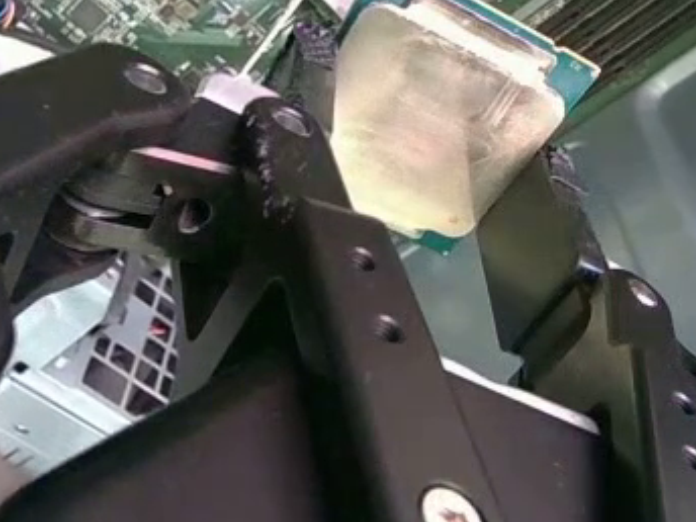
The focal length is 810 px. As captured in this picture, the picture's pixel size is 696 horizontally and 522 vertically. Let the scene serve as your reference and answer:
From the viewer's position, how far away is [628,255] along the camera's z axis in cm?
26.5

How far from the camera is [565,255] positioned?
0.422ft

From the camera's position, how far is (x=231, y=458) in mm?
69

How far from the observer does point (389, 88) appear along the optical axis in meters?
0.143

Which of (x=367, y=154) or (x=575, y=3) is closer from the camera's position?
(x=367, y=154)

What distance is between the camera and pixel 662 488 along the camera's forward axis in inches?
3.18

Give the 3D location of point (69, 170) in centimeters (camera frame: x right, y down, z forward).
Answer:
(-3.1, -1.0, 9.0)

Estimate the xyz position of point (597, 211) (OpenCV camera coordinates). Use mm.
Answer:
(90, -18, 287)

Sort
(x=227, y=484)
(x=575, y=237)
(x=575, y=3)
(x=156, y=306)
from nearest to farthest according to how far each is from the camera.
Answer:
(x=227, y=484), (x=575, y=237), (x=575, y=3), (x=156, y=306)

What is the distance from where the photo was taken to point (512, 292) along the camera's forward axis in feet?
0.455

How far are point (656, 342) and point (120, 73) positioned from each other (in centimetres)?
7.8

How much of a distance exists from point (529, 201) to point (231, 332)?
0.227ft

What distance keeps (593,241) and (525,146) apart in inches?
1.04

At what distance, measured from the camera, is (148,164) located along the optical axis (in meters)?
0.105

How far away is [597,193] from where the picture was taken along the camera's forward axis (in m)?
0.293

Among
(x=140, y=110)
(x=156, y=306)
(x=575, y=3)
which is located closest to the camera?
(x=140, y=110)

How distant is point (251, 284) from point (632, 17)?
0.243m

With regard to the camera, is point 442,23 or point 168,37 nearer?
point 442,23

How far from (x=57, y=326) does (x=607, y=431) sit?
0.238m

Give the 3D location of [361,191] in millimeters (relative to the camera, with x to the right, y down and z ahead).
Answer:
(3, -13, 153)

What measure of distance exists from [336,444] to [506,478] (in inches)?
0.79

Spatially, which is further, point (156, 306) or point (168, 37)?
point (156, 306)

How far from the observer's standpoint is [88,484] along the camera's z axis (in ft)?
0.203
